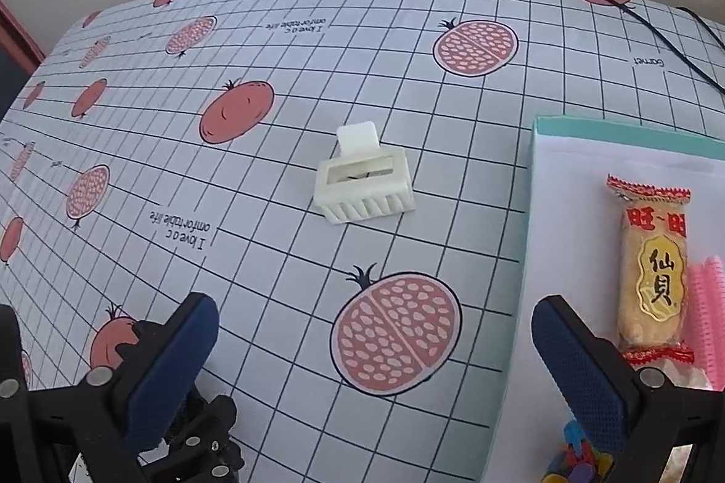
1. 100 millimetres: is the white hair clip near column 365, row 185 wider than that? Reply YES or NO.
NO
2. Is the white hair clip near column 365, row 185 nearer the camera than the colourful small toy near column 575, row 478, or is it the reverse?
colourful small toy
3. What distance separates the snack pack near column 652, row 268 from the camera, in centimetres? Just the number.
14
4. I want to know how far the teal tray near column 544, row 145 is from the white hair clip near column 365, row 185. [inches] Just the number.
4
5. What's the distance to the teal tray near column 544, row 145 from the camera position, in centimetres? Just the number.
21
